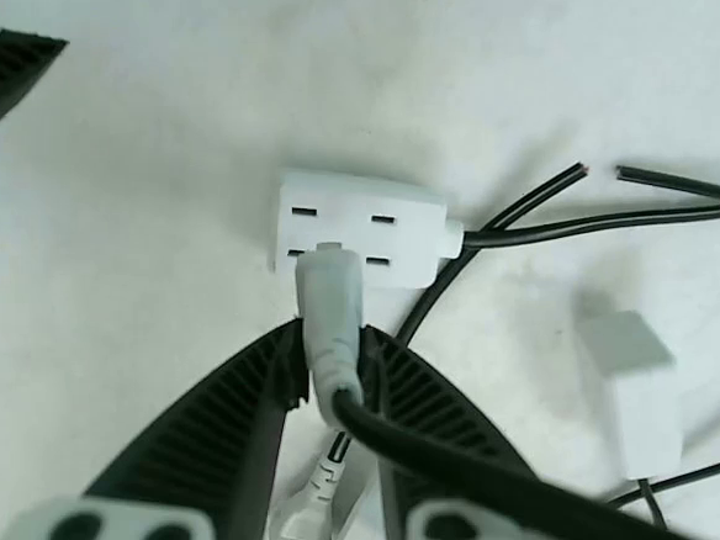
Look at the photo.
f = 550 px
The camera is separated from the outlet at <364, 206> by sixteen centimetres.
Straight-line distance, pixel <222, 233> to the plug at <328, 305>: six centimetres.
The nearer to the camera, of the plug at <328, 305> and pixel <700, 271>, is the plug at <328, 305>.
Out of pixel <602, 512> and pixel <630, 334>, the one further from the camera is pixel <630, 334>.
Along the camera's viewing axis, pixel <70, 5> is fifteen centimetres out.
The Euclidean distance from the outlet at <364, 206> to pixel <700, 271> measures eleven centimetres.
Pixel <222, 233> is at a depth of seventeen centimetres.
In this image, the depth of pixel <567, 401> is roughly twenty centimetres.
